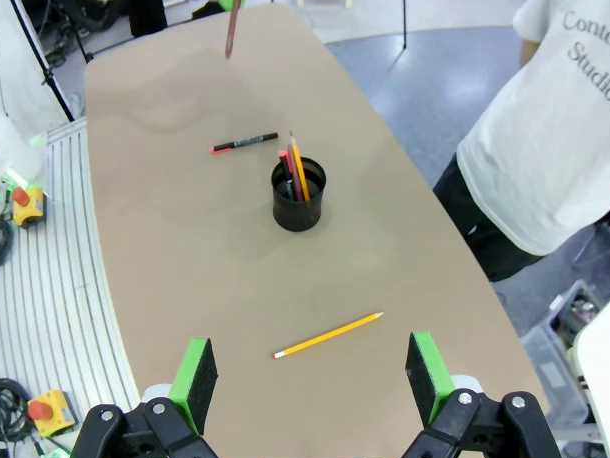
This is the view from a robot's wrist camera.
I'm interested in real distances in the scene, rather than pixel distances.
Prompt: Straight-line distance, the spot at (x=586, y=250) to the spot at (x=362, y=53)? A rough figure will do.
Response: Roughly 194 centimeters.

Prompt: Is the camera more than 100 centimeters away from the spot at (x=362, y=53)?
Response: Yes.

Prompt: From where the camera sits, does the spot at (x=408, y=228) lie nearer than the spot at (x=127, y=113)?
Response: Yes.

